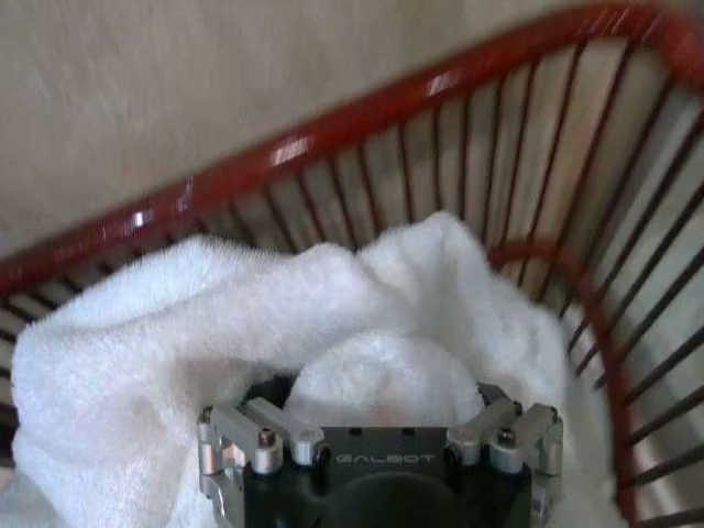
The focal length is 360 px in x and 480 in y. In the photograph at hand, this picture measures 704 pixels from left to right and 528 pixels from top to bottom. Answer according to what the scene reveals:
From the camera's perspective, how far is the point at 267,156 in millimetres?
189

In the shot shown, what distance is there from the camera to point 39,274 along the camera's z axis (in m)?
0.20

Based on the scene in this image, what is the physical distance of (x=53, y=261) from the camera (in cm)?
19.7

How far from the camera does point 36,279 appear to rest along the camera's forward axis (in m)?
0.20

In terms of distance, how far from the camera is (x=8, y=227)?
0.688ft

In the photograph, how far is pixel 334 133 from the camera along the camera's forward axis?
191mm

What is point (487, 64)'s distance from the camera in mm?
184
